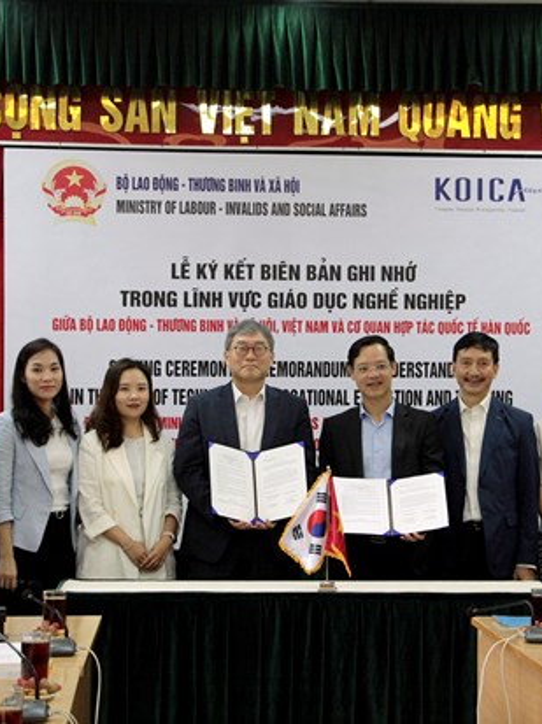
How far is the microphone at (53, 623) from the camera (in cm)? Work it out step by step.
Opposite edges: (45, 590), (61, 657)
True size parallel to the image plane: about 17.5 cm
Size in the image = sqrt((61 - 45)^2 + (657 - 590)^2) = 69 px
Focal length: about 1240 px
Distance = focal length * true size / size in the image = 1240 * 17.5 / 69 = 314.5 cm
